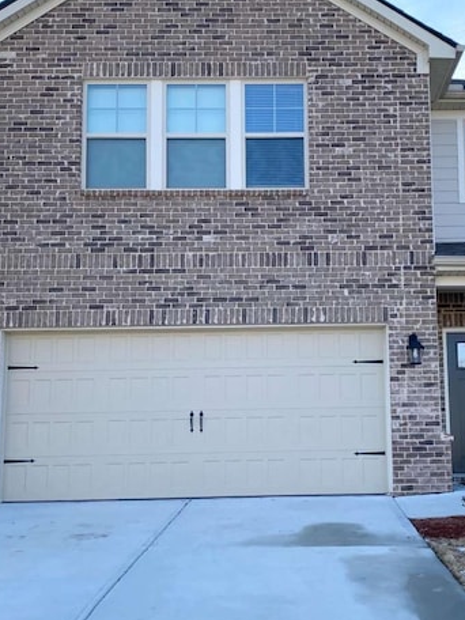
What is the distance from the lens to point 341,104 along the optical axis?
33.5ft

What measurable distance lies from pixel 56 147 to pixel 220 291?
2.95 meters

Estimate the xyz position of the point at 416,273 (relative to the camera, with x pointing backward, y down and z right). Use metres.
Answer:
(-9.85, -0.48, 2.44)

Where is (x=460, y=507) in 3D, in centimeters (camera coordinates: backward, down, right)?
(-857, 230, 265)

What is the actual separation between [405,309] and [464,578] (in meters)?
4.68

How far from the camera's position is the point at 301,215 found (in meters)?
10.0

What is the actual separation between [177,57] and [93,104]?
131 cm

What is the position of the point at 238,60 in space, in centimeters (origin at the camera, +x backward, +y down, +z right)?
(-1033, -338, 10)

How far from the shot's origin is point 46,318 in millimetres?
10085

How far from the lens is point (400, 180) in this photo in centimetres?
1003

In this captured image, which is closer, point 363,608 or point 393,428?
point 363,608

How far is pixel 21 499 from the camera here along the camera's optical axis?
33.2ft

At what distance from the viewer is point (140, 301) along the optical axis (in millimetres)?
9976

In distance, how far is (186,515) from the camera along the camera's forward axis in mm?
8644

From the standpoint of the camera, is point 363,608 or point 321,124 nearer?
point 363,608

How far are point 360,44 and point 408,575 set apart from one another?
289 inches

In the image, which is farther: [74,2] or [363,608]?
[74,2]

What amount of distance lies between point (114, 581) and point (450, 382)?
6803 millimetres

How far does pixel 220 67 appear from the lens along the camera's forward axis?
1032 centimetres

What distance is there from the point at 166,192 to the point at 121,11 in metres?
2.65

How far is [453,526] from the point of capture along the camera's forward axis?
7.56 metres
